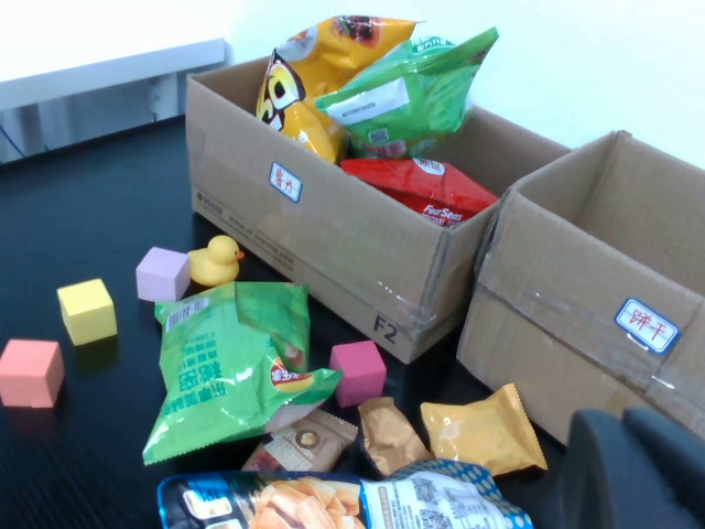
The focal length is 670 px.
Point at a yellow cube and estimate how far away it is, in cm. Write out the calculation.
Location: (87, 311)
Endpoints: (80, 282), (95, 340)
Span in pixels = √((95 - 80)² + (340 - 282)²) = 60 px
Real span ≈ 5.1 cm
Depth = focal length · real span / span in pixels = 670 · 5.1 / 60 = 56.9 cm
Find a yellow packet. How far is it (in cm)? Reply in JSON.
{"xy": [485, 433], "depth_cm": 52.3}
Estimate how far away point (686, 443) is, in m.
0.10
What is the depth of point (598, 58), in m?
0.60
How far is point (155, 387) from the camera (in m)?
0.54
